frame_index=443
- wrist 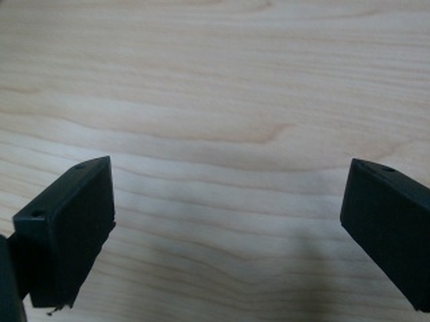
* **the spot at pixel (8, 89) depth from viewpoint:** 157 millimeters
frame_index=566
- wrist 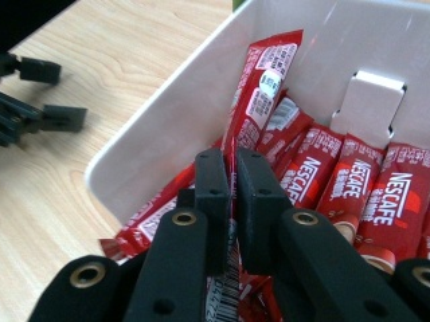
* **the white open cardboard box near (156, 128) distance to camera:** 127 millimeters
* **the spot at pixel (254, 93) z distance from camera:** 122 millimeters
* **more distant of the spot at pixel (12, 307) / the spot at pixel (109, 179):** the spot at pixel (12, 307)
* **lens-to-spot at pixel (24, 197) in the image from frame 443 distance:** 124 millimeters
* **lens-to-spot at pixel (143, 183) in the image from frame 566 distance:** 136 millimeters
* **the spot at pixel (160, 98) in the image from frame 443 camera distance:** 152 millimeters
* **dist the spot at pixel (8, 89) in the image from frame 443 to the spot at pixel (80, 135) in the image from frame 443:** 59 millimeters
